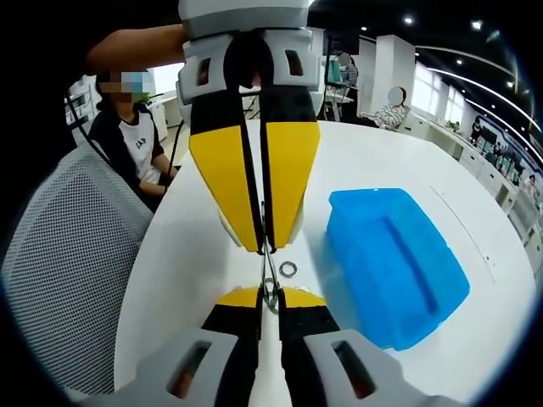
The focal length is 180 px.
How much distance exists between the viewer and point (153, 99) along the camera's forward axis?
2.671 meters

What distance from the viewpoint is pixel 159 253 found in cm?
18.0

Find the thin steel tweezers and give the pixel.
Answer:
(266,263)

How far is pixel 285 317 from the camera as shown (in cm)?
7.4

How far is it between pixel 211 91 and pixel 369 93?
15.919 feet

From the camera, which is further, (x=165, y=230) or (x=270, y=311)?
(x=165, y=230)

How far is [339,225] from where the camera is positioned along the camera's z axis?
172mm

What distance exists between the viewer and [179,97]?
0.067m

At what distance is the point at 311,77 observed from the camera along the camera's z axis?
0.221 feet

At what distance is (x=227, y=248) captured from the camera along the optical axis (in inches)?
7.63

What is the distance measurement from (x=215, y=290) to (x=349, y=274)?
0.431ft

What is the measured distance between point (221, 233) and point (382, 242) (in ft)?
0.668

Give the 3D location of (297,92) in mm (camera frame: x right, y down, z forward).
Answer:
(10, -49, 66)

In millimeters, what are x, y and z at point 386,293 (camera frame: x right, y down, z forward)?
(118, 90, 144)

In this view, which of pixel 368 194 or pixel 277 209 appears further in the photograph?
pixel 368 194

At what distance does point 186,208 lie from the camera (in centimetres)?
24.2

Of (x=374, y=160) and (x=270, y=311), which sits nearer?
(x=270, y=311)

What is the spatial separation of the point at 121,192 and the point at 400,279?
0.371 m
